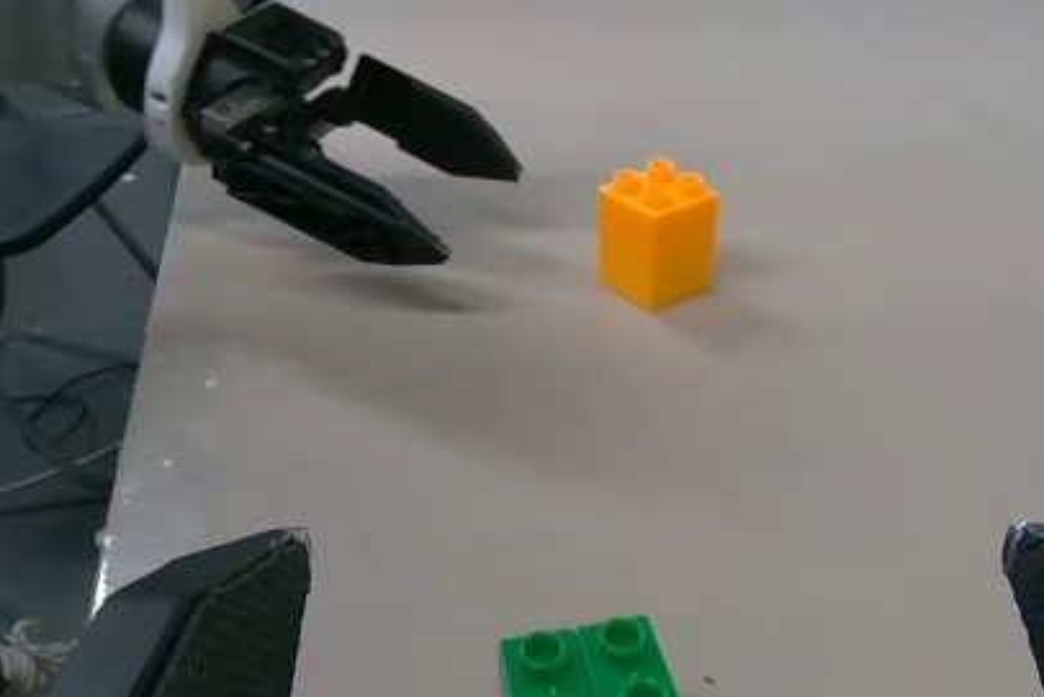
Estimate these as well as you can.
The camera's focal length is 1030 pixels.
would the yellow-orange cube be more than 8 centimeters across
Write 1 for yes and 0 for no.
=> 0
